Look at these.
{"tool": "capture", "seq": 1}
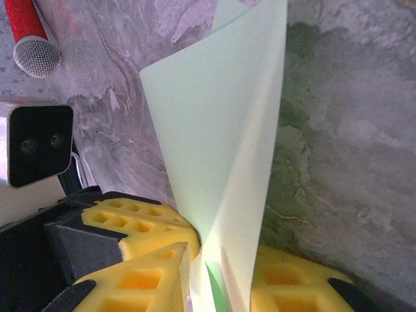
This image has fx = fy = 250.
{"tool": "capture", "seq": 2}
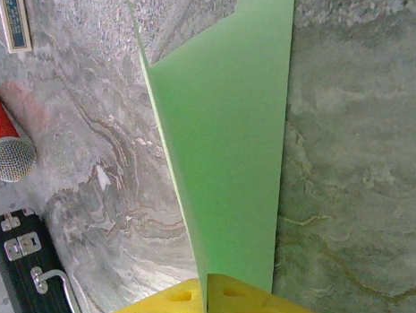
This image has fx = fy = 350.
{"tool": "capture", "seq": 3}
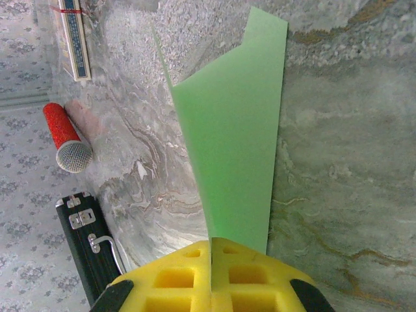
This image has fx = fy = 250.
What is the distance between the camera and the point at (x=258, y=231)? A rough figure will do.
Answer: 5 inches.
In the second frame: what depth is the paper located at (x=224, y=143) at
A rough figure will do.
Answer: Depth: 4 inches.
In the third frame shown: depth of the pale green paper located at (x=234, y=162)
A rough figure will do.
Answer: 5 inches or so.
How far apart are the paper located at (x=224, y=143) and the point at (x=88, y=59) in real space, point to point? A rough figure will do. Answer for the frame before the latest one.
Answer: approx 5 inches
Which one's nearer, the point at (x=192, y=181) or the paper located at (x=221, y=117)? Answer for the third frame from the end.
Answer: Pretty sure it's the paper located at (x=221, y=117).
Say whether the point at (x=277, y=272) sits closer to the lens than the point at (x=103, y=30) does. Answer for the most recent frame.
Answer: yes
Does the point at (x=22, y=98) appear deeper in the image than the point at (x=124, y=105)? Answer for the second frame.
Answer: yes
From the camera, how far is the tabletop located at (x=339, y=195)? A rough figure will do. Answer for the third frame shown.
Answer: Roughly 3 inches from the viewpoint.
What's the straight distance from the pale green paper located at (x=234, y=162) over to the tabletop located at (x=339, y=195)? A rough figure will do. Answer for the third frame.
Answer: Roughly 2 inches.
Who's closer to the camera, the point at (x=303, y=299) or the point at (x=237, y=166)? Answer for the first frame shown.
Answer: The point at (x=303, y=299).
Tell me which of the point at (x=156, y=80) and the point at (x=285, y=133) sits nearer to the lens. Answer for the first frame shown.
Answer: The point at (x=285, y=133) is closest.
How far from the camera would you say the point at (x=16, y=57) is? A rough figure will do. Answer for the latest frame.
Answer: Maybe 23 inches.
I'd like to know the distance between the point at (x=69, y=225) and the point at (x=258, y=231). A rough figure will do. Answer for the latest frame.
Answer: Close to 17 inches.
